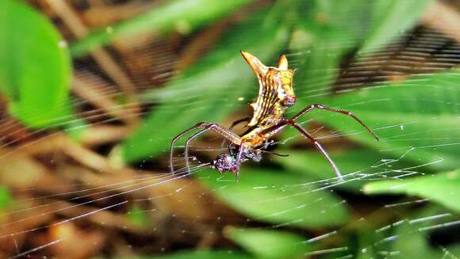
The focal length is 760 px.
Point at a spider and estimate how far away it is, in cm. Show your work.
Position in the image: (262, 119)
Edges: (170, 165), (347, 111)
Size in pixels = √((347 − 170)² + (165 − 111)²) = 185 px
True size ≈ 1.7 cm
Distance = focal length × true size ÷ size in pixels = 760 × 1.7 ÷ 185 = 7.0 cm
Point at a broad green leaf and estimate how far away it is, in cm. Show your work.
Position in the image: (206, 88)
Edges: (125, 159), (281, 24)
Size in pixels = √((281 − 125)² + (159 − 24)²) = 206 px
True size ≈ 2.5 cm
Distance = focal length × true size ÷ size in pixels = 760 × 2.5 ÷ 206 = 9.2 cm
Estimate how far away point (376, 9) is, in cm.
9.4
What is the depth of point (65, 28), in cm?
11.6
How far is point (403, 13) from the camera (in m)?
0.091
